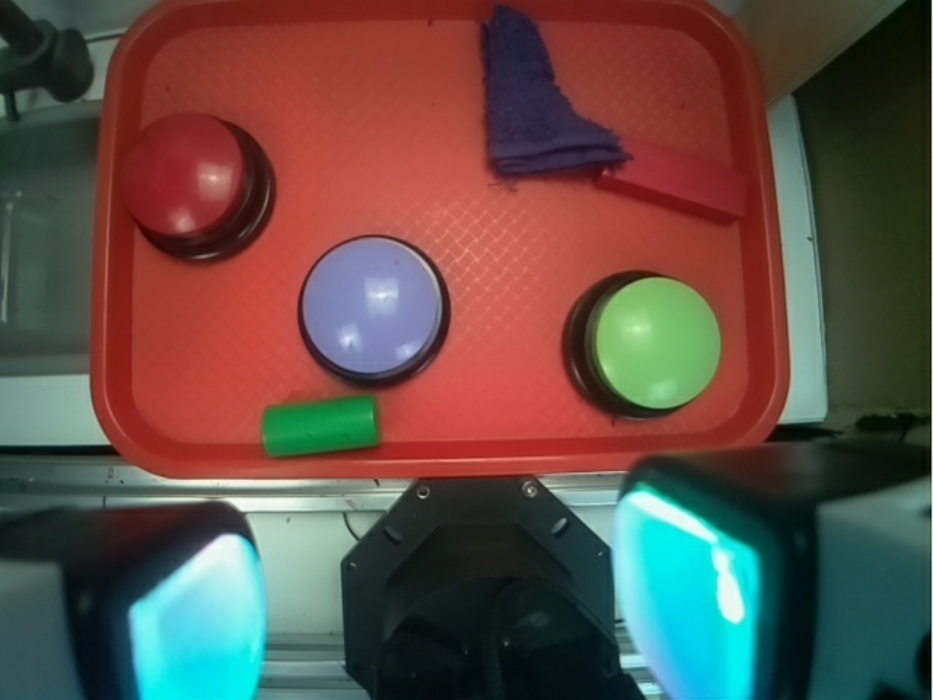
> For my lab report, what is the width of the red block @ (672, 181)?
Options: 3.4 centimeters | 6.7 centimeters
3.4 centimeters
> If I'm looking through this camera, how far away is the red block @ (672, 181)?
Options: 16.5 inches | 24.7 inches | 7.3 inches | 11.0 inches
11.0 inches
